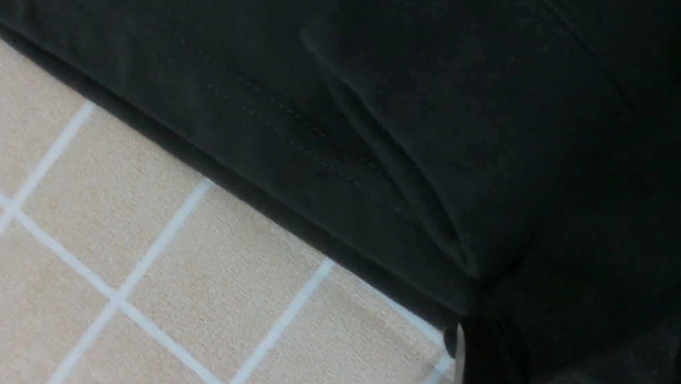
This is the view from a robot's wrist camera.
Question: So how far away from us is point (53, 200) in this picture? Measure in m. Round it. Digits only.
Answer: 0.17

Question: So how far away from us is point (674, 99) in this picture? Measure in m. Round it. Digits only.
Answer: 0.14

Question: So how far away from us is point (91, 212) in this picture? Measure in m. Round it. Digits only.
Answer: 0.17

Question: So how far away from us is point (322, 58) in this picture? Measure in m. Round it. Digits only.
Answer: 0.14

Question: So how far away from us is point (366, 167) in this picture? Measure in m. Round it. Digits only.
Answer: 0.16

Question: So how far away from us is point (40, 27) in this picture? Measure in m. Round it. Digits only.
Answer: 0.17

